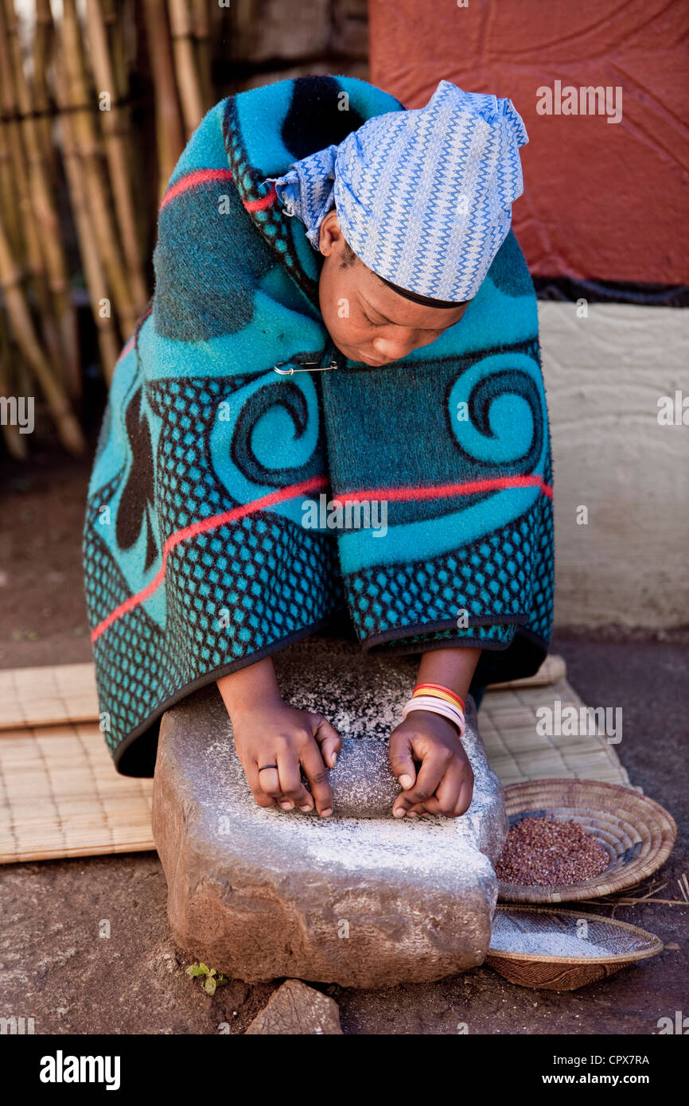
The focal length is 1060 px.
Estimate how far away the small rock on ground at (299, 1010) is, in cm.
151.5
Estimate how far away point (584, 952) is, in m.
1.618
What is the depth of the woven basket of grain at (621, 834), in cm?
191.3
